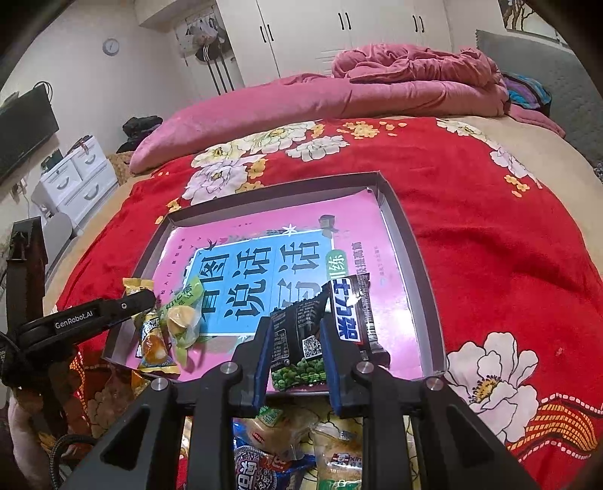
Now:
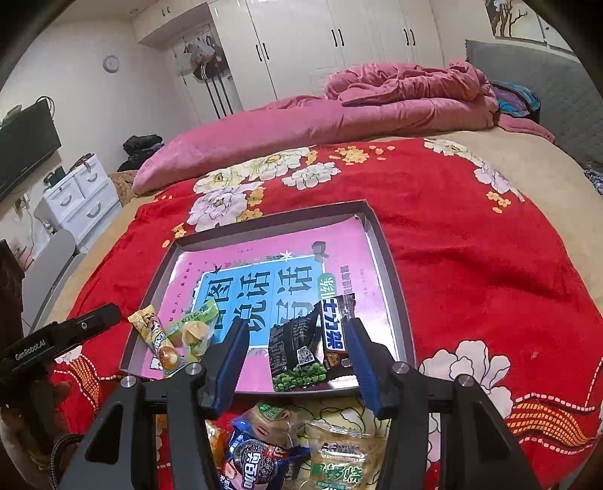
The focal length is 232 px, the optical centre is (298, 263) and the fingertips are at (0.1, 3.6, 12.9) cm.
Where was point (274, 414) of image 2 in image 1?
[273, 418]
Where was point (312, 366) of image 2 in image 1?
[320, 360]
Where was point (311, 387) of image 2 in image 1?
[318, 385]
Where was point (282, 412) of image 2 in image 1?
[282, 416]
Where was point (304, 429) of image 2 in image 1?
[308, 434]
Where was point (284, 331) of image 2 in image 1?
[287, 316]
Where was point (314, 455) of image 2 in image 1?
[320, 467]
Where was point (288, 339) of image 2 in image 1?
[292, 327]
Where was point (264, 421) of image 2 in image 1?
[261, 427]
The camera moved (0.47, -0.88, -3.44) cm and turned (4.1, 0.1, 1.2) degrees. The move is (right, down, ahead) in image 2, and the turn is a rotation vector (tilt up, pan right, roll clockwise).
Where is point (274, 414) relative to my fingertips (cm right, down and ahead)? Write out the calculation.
In image 1: (273, 418)
Lens distortion: large, but it has little effect on this depth
Without the rotation = (273, 418) rotated by (-4.1, -0.1, -1.2) degrees = (275, 444)
Shift in y = 444 - 414 = 30 px
Pixels from centre = 444 - 263 = 181 px
Depth = (focal length * move down - pixels from centre * move ahead) / shift = (232 * (-0.88) - 181 * (-3.44)) / 30 = (-204.16 - (-622.64)) / 30 = 418.48 / 30 = 13.9 cm
Right of the camera: about -1.7 cm
Down from the camera: about 10.7 cm
From the fingertips = (right, down, depth) - fingertips = (-1.7, 10.7, 13.9) - (0.1, 3.6, 12.9) = (-1.8, 7.1, 1.0) cm
If I closed now, would that point be between the fingertips? no
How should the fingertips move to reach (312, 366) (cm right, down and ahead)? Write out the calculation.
In image 1: (320, 360)
Lens distortion: too large to triangulate
Estimated depth: about 16.5 cm
Right of the camera: about 1.0 cm
Down from the camera: about 7.9 cm
From the fingertips = (right, down, depth) - fingertips = (1.0, 7.9, 16.5) - (0.1, 3.6, 12.9) = (0.9, 4.3, 3.6) cm
If I closed now, would that point be between the fingertips? no
